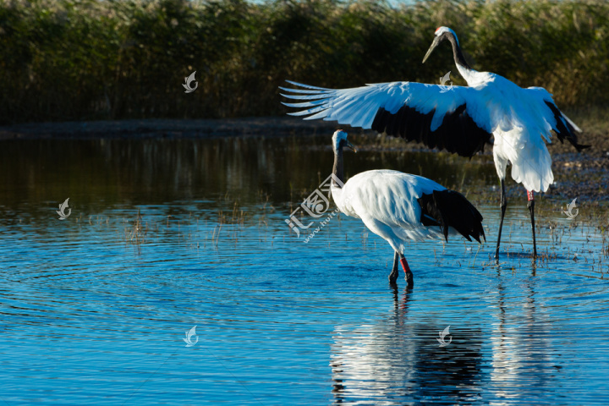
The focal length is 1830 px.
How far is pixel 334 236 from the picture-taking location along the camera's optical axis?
775 inches

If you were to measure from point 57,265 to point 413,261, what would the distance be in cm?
329

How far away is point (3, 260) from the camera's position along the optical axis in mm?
16880

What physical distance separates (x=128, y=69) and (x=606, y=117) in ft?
41.0

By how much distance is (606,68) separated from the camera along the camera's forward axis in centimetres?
4995

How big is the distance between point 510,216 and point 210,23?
89.1 ft

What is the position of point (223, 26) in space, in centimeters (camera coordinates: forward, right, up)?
(4831, -213, 465)

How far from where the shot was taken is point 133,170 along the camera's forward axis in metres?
32.5

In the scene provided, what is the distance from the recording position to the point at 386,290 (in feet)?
49.1

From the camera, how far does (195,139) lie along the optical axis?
44.2 metres

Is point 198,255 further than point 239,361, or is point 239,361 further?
point 198,255

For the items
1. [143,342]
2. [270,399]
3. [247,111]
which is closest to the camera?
[270,399]

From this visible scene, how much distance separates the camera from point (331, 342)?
11.8 metres

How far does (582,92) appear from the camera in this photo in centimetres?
4873

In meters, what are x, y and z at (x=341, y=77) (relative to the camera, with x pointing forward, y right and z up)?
(51.00, 1.02, 3.50)

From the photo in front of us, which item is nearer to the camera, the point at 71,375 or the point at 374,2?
the point at 71,375

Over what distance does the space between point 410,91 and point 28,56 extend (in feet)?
101

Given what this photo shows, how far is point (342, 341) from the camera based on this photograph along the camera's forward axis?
11.9 metres

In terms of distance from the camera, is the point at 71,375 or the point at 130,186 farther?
the point at 130,186

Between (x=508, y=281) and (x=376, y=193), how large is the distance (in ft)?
4.39

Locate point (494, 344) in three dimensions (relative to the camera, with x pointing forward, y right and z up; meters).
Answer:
(11.70, 1.21, -0.91)

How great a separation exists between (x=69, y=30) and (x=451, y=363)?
117 ft

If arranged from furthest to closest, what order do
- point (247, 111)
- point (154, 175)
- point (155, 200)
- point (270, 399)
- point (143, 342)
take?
point (247, 111) → point (154, 175) → point (155, 200) → point (143, 342) → point (270, 399)
